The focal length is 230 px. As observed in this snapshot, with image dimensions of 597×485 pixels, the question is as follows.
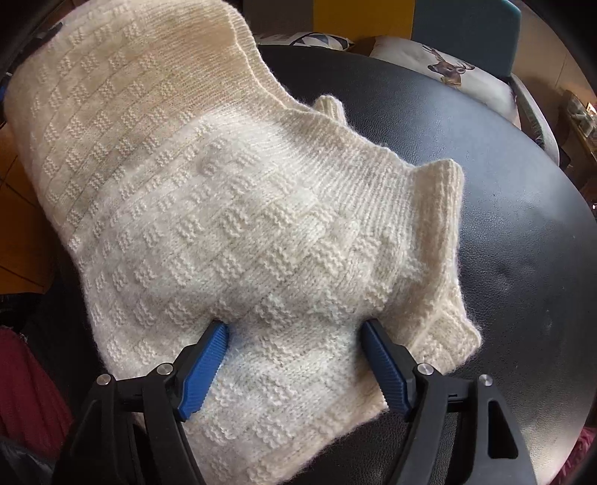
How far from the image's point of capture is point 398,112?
0.18 m

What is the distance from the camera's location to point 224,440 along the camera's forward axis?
84mm

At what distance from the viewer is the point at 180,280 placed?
109 mm

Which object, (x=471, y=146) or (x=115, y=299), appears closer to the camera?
(x=115, y=299)

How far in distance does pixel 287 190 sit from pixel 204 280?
6.5cm

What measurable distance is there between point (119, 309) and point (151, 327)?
28 mm

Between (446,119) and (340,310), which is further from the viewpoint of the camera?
(446,119)

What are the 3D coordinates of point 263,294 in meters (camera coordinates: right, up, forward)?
(-0.014, -0.016, 0.108)

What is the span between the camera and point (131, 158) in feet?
0.41

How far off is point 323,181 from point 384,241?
0.162 ft

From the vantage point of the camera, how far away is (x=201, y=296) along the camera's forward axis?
0.11m

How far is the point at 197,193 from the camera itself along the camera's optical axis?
12.0cm

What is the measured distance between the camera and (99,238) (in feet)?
0.38

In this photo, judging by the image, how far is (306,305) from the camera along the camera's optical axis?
0.11 metres

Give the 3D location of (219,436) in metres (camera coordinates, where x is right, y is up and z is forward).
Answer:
(-0.036, -0.086, 0.085)

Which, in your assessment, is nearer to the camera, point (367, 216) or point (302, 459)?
point (302, 459)

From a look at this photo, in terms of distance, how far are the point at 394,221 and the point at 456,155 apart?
0.466ft

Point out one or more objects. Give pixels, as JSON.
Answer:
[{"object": "black worktop", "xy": [522, 241]}]
